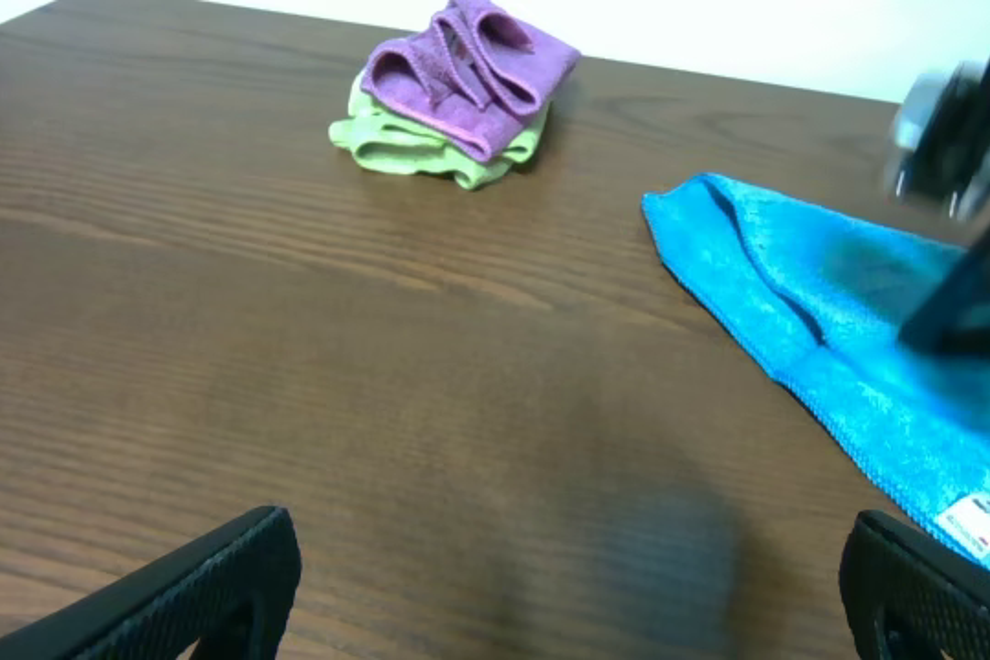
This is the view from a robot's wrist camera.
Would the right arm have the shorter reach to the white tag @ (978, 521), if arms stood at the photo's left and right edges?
Yes
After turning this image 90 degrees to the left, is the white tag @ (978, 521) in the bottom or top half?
Top
